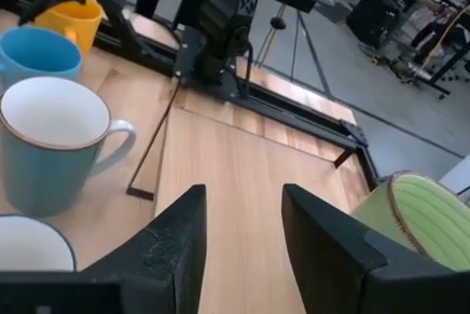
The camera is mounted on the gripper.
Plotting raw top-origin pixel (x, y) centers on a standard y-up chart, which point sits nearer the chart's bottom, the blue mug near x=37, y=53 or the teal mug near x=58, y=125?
The blue mug.
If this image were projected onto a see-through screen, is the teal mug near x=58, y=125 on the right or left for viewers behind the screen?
Right.
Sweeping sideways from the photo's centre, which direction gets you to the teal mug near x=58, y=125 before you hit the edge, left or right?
Left.
